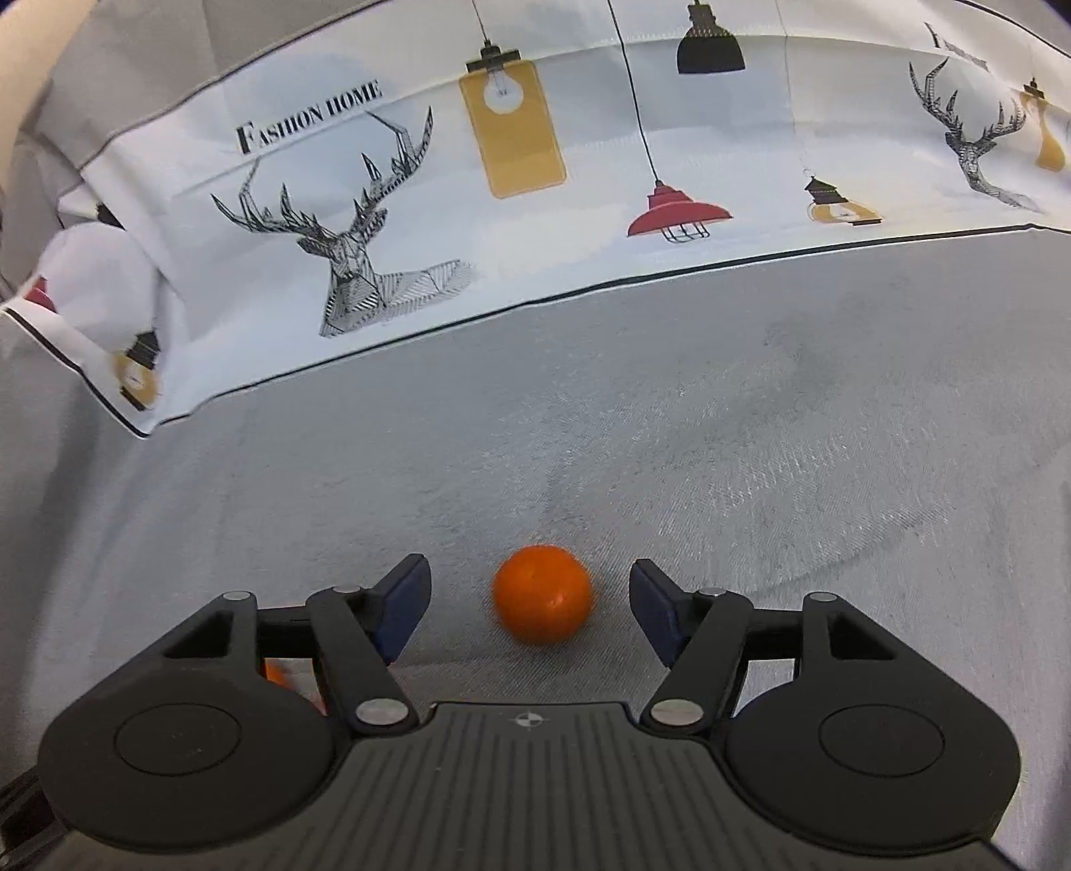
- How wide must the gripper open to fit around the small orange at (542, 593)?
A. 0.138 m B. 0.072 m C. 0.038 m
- C
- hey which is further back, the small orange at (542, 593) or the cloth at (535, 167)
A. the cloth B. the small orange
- A
